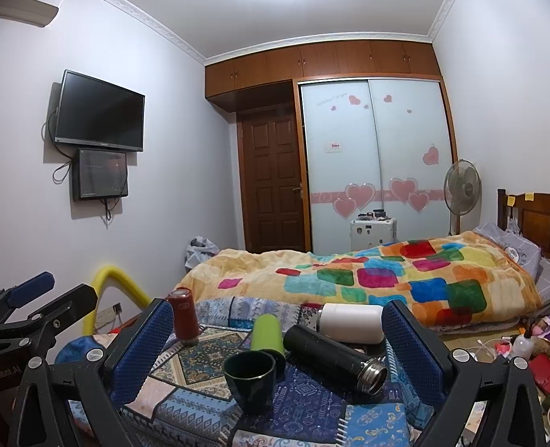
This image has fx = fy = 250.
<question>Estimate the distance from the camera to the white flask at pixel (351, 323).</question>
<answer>approx. 1.5 ft</answer>
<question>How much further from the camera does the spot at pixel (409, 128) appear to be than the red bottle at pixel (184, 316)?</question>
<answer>approx. 5.0 ft</answer>
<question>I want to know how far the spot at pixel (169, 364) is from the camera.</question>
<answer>approx. 1.4 ft</answer>
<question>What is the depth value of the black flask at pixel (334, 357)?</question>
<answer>approx. 1.2 ft</answer>
